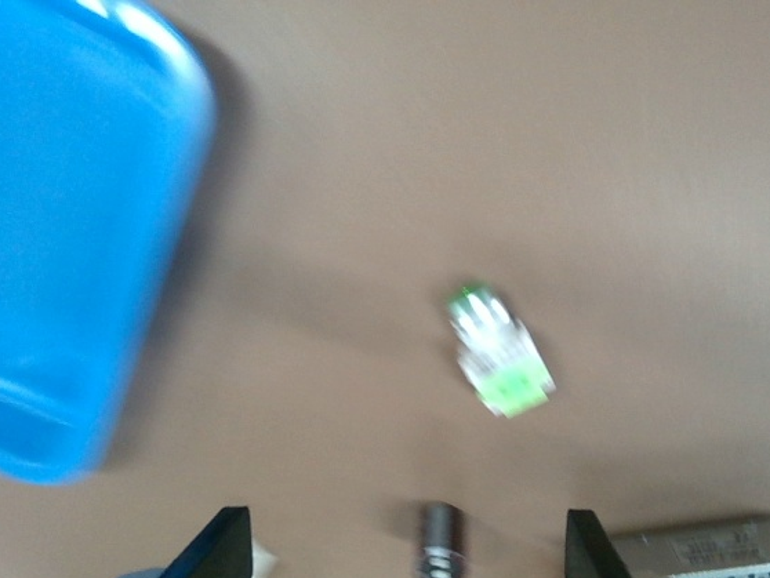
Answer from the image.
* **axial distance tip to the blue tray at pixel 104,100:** 117 mm.
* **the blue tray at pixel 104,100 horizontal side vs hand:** Left.
